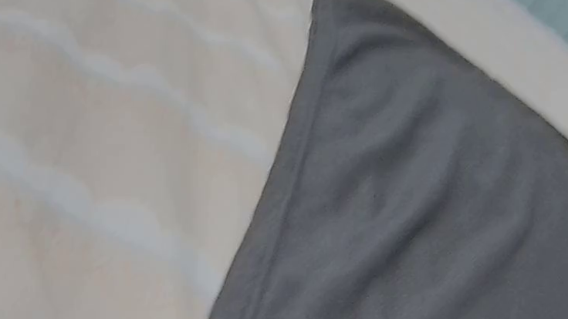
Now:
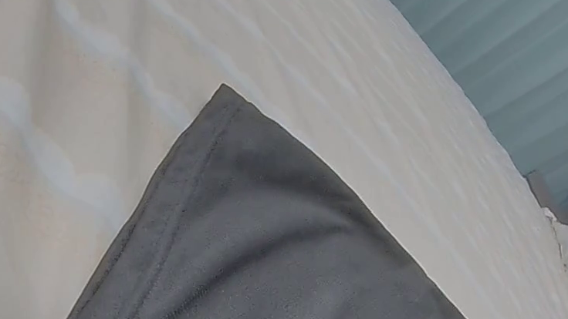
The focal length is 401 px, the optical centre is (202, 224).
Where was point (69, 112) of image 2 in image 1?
out of view
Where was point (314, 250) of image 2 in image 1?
[410, 49]
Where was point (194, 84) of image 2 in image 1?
out of view
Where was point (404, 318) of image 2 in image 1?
[484, 93]
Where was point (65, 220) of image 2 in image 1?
[285, 25]
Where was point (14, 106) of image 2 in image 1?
out of view
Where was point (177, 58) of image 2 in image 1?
out of view
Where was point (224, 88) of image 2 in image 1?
out of view
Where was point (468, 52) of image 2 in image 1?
out of view
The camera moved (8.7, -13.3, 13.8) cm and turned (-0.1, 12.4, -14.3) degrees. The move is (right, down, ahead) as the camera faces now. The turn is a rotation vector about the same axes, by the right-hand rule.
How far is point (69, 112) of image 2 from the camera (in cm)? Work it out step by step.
Same point in image 1: out of view, so can't triangulate
Estimated depth ≈ 16.5 cm
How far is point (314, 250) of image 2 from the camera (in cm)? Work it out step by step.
Same point in image 1: (410, 49)
Lens distortion: too large to triangulate
Estimated depth ≈ 22.1 cm
